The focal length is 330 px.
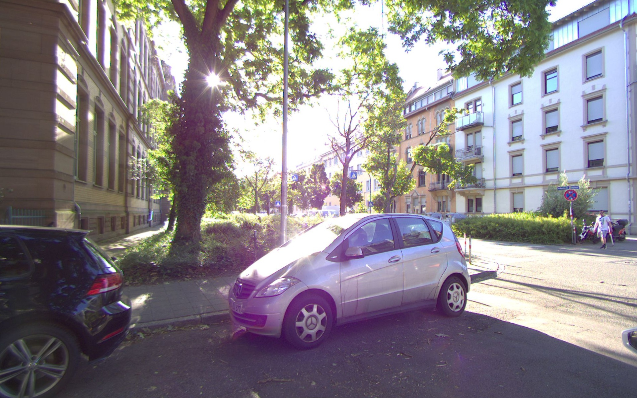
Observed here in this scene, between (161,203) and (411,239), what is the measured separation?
125 feet

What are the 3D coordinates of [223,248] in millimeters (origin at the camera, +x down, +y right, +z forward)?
(1149, -2492, 8317)

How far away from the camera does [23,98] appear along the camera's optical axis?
8.49 meters

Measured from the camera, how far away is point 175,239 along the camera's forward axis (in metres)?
9.36

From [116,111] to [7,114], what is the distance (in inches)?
347

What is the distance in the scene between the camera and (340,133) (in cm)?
1798

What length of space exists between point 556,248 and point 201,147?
550 inches

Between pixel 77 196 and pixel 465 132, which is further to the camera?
pixel 465 132

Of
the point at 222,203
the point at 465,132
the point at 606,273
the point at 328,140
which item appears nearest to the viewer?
the point at 606,273

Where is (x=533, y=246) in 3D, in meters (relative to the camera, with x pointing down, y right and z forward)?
(1.87, 9.12, 14.03)

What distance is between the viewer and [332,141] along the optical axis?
18.6 meters

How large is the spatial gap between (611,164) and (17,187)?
108 ft

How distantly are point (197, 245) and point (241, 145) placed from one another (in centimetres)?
1272

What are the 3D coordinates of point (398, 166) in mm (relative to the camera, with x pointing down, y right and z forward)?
(-3442, 7904, 33204)

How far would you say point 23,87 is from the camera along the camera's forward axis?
336 inches

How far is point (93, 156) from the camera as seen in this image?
44.7 feet

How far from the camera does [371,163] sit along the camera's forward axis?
105 ft

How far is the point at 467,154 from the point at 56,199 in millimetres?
34926

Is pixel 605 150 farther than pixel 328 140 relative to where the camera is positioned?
Yes

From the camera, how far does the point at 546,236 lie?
695 inches

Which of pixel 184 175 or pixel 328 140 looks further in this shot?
pixel 328 140

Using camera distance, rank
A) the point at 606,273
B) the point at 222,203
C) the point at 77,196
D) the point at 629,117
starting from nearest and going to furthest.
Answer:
1. the point at 606,273
2. the point at 77,196
3. the point at 222,203
4. the point at 629,117

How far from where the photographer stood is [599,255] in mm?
10923
